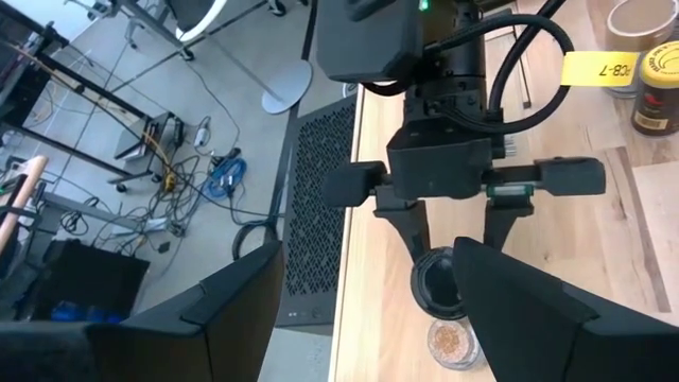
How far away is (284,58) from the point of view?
7.451ft

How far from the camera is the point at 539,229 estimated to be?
434mm

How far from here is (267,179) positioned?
6.182 ft

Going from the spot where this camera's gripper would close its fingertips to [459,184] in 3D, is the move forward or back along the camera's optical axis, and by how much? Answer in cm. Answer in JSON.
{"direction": "forward", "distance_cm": 7.5}

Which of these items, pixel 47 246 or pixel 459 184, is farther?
pixel 47 246

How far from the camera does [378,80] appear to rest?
0.594 ft

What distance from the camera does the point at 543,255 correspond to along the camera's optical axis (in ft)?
1.381

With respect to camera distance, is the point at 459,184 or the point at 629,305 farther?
the point at 629,305

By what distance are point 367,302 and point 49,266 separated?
2.069 m

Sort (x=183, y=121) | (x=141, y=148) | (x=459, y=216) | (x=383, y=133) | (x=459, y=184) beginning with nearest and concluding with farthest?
(x=459, y=184), (x=459, y=216), (x=383, y=133), (x=141, y=148), (x=183, y=121)

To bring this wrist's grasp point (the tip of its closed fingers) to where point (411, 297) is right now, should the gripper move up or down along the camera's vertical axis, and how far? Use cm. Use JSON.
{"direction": "down", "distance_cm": 8.3}

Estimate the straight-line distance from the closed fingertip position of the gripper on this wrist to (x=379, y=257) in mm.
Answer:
273

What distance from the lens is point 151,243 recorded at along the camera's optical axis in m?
2.253

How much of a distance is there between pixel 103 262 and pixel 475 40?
2.293 metres

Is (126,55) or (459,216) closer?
(459,216)

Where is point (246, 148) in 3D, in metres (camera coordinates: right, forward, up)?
(-0.587, 2.112, 0.285)

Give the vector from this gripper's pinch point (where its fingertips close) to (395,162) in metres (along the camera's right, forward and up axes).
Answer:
(0.020, 0.088, 0.037)

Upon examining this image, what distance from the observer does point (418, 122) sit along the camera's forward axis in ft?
0.742

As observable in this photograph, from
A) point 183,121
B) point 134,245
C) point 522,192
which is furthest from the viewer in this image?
point 183,121

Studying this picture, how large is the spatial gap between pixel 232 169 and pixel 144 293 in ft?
3.063

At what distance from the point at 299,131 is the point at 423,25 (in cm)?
84.6

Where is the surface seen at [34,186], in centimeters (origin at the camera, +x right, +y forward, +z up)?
(-154.6, 170.8, 4.1)

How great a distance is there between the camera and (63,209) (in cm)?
198.6

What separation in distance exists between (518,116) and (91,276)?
221.5 cm

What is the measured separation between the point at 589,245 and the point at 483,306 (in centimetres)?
40.1

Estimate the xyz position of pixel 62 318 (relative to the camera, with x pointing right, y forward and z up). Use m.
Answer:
(-1.446, 1.754, -0.642)

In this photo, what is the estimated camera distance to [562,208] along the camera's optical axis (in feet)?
1.409
